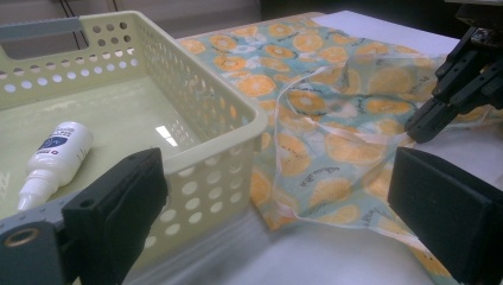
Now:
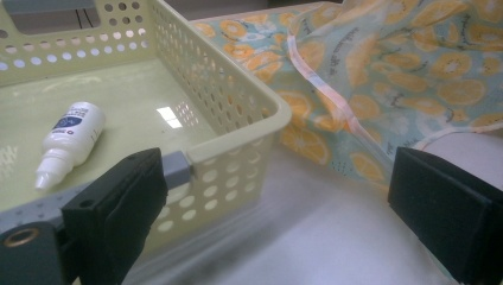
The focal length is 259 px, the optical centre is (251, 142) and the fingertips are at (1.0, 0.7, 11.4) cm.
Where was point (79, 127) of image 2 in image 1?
[64, 146]
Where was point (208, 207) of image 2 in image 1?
[192, 220]
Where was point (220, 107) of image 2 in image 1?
[205, 119]
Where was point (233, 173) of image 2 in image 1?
[215, 184]
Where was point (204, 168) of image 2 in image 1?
[182, 179]
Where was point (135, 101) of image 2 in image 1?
[124, 119]
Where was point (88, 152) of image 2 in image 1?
[74, 171]
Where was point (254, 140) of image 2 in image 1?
[232, 148]
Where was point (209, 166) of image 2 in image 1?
[187, 178]
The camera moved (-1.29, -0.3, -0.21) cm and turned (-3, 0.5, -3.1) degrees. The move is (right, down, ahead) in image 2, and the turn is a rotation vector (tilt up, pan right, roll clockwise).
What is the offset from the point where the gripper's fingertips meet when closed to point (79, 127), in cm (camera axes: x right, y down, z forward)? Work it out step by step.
Same point in image 1: (64, 146)
Lens distortion: small
Without the rotation = (64, 146) rotated by (3, -0.5, 3.1) degrees = (61, 122)
Shift in x = 61 - 79 = -18 px
Pixels from centre = 61 - 251 = -190 px
Depth = (focal length * move right - pixels from centre * move ahead) / shift = (259 * (-1.29) - (-190) * (-0.21)) / (-18) = (-334.11 - 39.9) / (-18) = -374.01 / (-18) = 20.8 cm
Right of the camera: about -14.0 cm
Down from the camera: about -1.3 cm
From the fingertips = (right, down, depth) - fingertips = (-14.0, -1.3, 20.8) - (1.0, 0.7, 11.4) = (-15.0, -2.0, 9.4) cm
Between the fingers? no
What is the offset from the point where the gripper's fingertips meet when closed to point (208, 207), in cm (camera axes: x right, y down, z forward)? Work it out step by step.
Same point in image 1: (192, 220)
Lens distortion: small
Without the rotation = (192, 220) rotated by (3, -0.5, 3.1) degrees = (187, 202)
Shift in x = 187 - 208 = -21 px
Pixels from centre = 187 - 251 = -64 px
Depth = (focal length * move right - pixels from centre * move ahead) / shift = (259 * (-1.29) - (-64) * (-0.21)) / (-21) = (-334.11 - 13.44) / (-21) = -347.55 / (-21) = 16.6 cm
Right of the camera = (x - centre x) * depth / focal length = (208 - 251) * 16.6 / 259 = -2.8 cm
Down from the camera = (y - centre y) * depth / focal length = (207 - 142) * 16.6 / 259 = 4.2 cm
From the fingertips = (right, down, depth) - fingertips = (-2.8, 4.2, 16.6) - (1.0, 0.7, 11.4) = (-3.8, 3.5, 5.2) cm
Between the fingers? no
